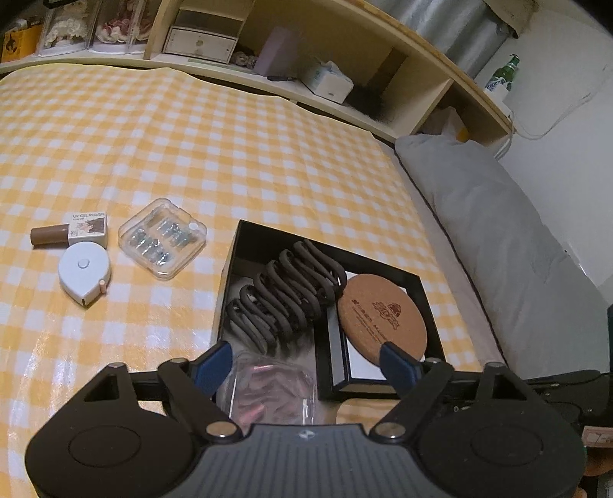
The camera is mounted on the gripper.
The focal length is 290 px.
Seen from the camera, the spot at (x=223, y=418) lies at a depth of 6 cm.
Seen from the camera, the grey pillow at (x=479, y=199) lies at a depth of 51 cm.
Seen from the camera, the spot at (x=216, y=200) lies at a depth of 31 cm.
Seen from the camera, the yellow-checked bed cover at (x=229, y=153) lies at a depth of 37 cm.
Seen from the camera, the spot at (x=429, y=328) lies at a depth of 25 cm.
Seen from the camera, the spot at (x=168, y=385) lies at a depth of 8 cm.
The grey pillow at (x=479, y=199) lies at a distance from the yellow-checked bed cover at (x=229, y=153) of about 49 cm.
